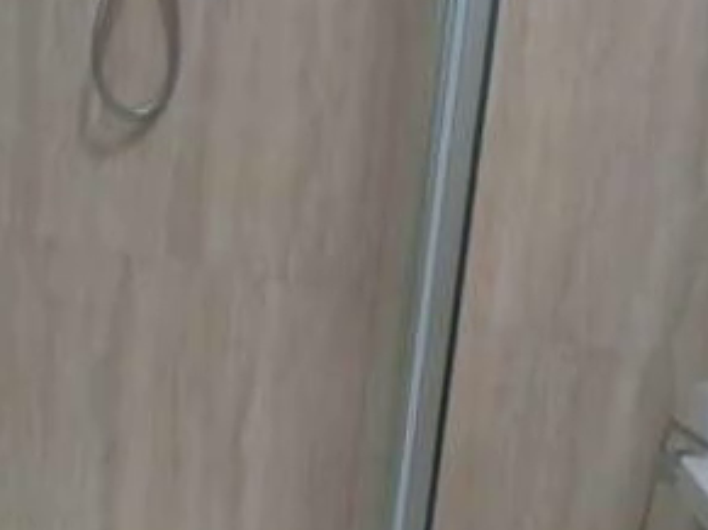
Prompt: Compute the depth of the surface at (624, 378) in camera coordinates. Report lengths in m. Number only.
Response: 1.191

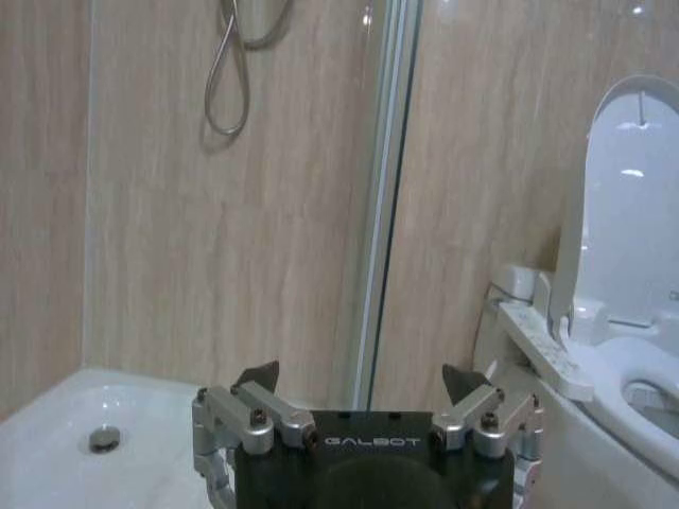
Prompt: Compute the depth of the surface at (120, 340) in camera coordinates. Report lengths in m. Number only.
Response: 1.016

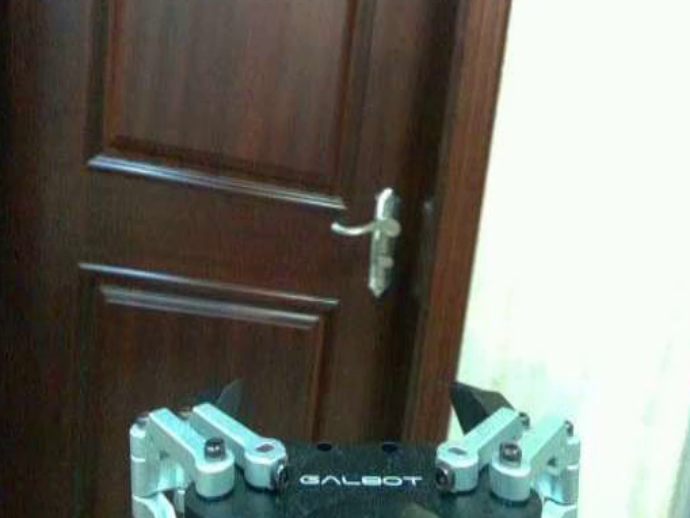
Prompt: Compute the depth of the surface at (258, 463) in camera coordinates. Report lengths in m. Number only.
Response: 0.137

